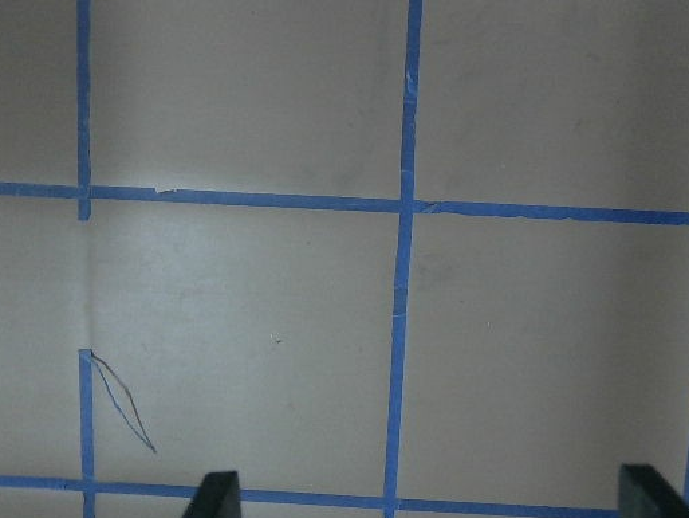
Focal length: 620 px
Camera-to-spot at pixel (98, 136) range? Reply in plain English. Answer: I'd estimate 48.2cm.
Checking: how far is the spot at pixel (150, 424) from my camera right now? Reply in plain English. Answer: It's 51.1cm away.
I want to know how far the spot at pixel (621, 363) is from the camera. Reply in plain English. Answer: Its depth is about 47.3cm.
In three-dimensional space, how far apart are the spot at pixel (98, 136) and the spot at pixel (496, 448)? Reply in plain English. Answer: Estimated: 39.2cm.
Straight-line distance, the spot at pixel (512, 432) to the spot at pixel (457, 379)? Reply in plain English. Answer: I get 6.2cm.
